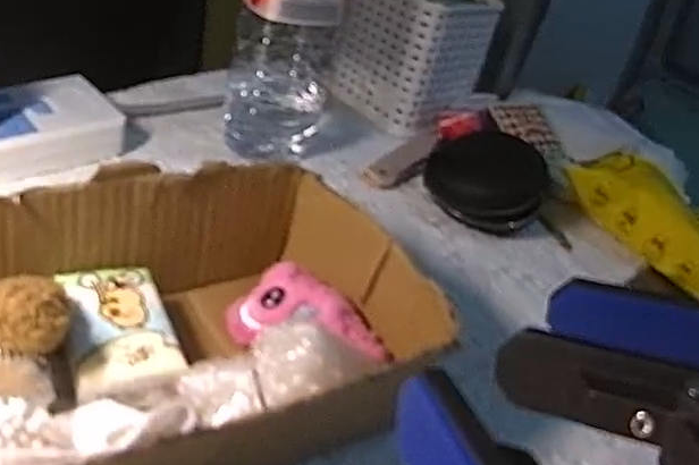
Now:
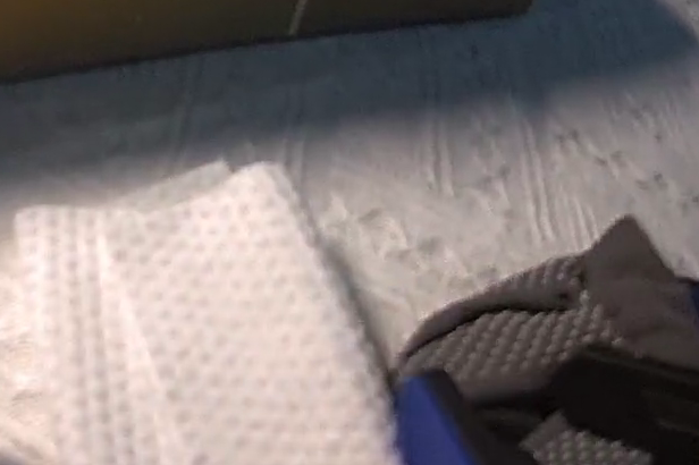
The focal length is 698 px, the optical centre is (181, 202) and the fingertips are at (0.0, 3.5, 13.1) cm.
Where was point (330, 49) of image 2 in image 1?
out of view
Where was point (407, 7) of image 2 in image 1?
[285, 462]
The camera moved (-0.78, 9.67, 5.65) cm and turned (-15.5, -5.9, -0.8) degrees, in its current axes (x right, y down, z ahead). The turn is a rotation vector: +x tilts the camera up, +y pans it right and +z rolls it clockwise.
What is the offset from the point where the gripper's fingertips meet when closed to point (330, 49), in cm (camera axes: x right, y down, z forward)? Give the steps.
In image 1: out of view, so can't triangulate
Depth ≈ 21.6 cm
Right of the camera ≈ 4.8 cm
Down from the camera ≈ -4.9 cm
Offset = (right, down, depth) - fingertips = (4.8, -4.9, 21.6) - (0.0, 3.5, 13.1) = (4.8, -8.4, 8.5) cm
If I closed now, would that point be between the fingertips? no
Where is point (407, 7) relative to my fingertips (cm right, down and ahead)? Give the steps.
In image 1: (285, 462)
Lens distortion: too large to triangulate
Depth ≈ 21.9 cm
Right of the camera ≈ 7.6 cm
Down from the camera ≈ -6.6 cm
Offset = (right, down, depth) - fingertips = (7.6, -6.6, 21.9) - (0.0, 3.5, 13.1) = (7.6, -10.1, 8.8) cm
If I closed now, would that point be between the fingertips? no
